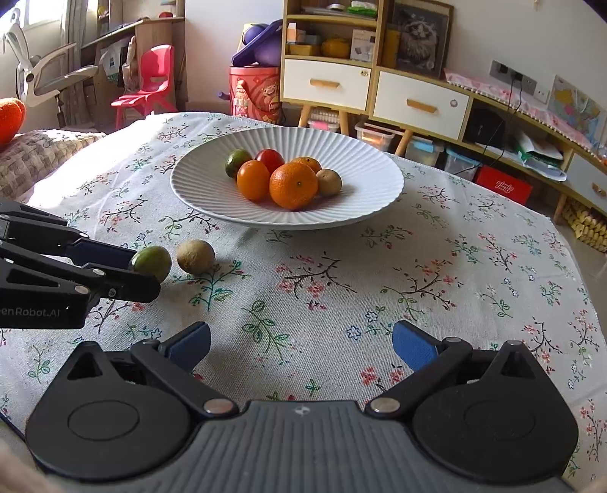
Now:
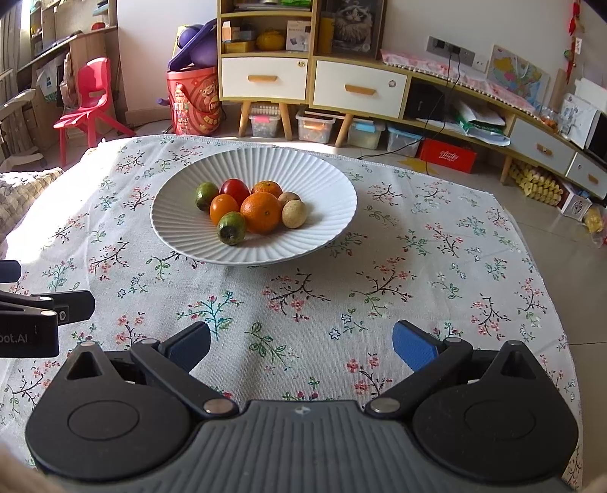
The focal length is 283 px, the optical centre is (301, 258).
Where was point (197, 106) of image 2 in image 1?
[256, 104]
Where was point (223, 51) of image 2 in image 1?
[287, 52]
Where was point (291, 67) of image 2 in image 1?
[354, 75]
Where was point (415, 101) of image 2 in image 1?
[476, 125]
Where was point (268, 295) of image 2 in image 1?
[282, 273]
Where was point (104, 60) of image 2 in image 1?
[169, 47]
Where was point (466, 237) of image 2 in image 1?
[520, 253]
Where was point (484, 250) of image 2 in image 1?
[539, 271]
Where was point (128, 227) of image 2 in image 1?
[151, 186]
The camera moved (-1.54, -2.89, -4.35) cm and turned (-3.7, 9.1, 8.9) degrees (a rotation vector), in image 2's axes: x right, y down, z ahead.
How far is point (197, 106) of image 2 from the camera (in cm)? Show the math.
In image 1: (256, 104)
Lens distortion: too large to triangulate
Estimated depth ≈ 107.1 cm
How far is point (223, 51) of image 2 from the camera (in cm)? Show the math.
In image 1: (287, 52)
Lens distortion: too large to triangulate
Estimated depth ≈ 88.9 cm
